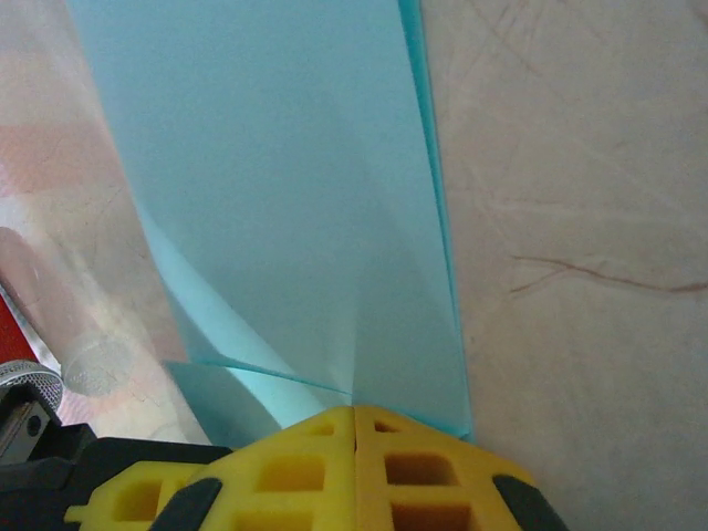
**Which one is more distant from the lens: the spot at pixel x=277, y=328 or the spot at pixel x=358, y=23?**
The spot at pixel x=277, y=328

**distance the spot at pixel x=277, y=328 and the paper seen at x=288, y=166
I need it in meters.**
0.039 m

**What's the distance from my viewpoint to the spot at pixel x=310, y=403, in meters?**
0.103 m

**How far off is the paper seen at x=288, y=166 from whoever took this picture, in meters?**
0.083 m

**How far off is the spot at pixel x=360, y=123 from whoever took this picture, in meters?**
0.069 m

